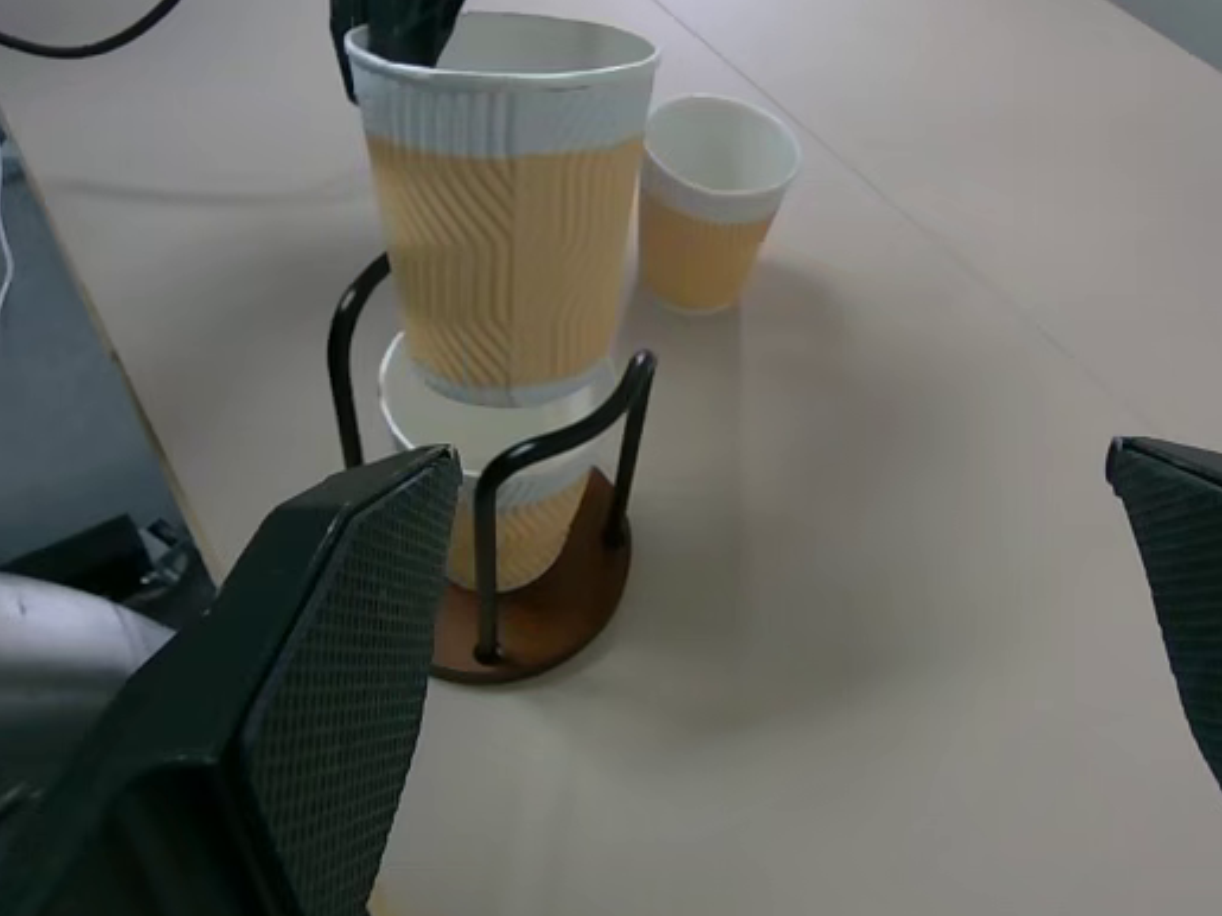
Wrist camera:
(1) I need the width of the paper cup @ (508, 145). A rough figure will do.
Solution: roughly 0.06 m
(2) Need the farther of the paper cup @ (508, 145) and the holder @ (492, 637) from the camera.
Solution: the holder
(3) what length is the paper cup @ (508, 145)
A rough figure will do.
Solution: roughly 0.10 m
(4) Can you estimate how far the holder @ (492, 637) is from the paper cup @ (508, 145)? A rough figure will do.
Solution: roughly 0.18 m
